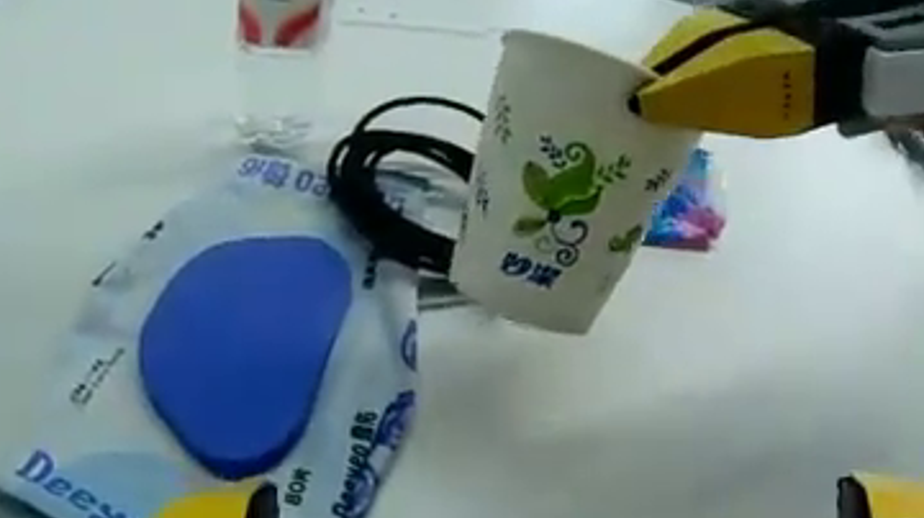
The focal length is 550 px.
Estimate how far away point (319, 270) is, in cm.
21.3
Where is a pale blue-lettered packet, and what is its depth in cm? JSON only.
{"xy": [219, 370], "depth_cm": 16.1}
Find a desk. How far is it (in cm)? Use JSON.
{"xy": [642, 473], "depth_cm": 20.4}
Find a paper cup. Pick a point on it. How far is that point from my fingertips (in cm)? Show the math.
Where the fingertips would meet: at (531, 469), depth ≈ 12.4 cm
Paper cup: at (547, 211), depth ≈ 15.6 cm
Forward = object depth - fingertip depth = 15.6 - 12.4 = 3.2 cm
Right of the fingertips ≈ 0.4 cm
Down from the fingertips ≈ -6.4 cm
Total distance = √(forward² + right² + down²) = √(3.2² + 0.4² + (-6.4)²) = 7.2 cm
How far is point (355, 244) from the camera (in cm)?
23.4
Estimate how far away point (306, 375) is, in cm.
17.6
